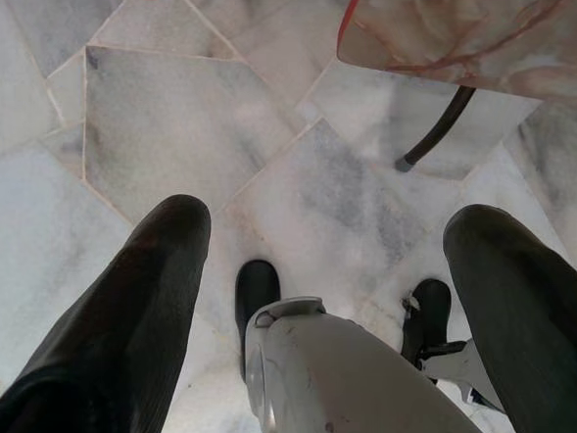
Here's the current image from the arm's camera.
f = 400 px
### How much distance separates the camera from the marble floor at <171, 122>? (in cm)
63 cm

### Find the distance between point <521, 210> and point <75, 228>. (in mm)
744 mm

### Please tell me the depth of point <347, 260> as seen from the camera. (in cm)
65 cm

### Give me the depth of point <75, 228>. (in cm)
60 cm

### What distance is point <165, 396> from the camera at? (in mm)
72 mm

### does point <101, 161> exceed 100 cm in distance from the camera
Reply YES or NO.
NO

